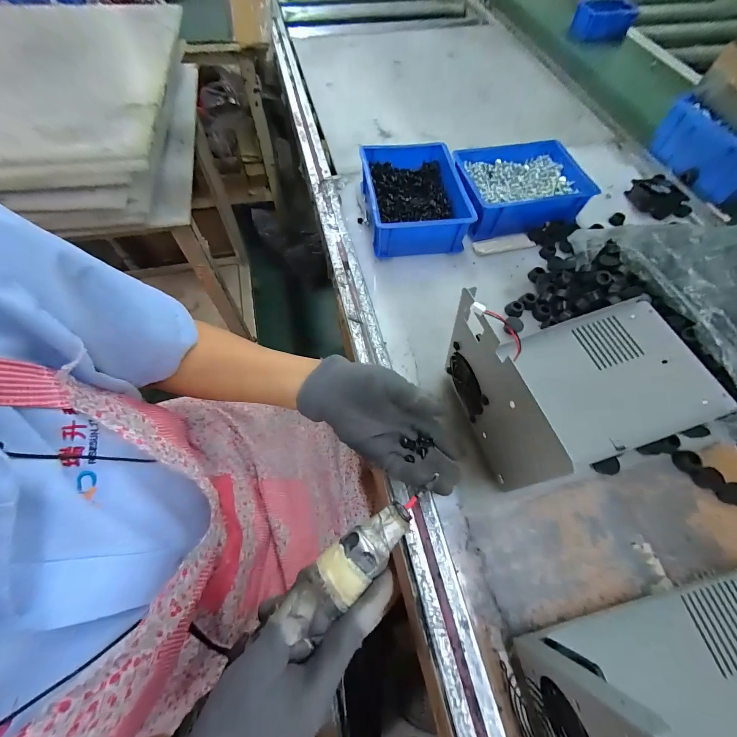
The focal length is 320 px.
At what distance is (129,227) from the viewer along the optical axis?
0.526 m

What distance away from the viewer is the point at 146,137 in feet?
1.635

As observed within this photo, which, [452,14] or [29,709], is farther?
[452,14]

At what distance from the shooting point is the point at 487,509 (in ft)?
1.124

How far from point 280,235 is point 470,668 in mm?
1408

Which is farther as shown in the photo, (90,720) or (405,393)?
(405,393)

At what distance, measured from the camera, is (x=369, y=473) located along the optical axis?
0.459 metres

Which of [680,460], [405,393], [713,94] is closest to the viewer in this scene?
[405,393]

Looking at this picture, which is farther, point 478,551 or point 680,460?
point 680,460

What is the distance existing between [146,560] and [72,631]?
38 mm

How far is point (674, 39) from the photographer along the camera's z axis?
1018 mm

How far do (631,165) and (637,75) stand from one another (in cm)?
66.2

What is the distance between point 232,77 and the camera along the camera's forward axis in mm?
1224

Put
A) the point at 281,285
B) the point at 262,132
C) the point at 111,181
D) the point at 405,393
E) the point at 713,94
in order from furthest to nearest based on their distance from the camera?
the point at 281,285 → the point at 262,132 → the point at 713,94 → the point at 111,181 → the point at 405,393

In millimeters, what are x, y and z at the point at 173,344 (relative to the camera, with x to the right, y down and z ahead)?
(-176, -22, 294)

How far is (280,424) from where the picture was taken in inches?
18.32

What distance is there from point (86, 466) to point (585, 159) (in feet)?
2.981

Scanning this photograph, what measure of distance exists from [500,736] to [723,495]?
1.076 feet

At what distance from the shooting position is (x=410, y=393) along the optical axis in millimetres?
304

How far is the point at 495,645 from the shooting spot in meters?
0.294

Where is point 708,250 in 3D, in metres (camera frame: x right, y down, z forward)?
(0.434, -0.151, 0.414)

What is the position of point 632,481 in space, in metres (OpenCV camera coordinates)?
(0.289, 0.123, 0.355)

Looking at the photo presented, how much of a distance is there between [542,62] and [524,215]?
25.84 inches
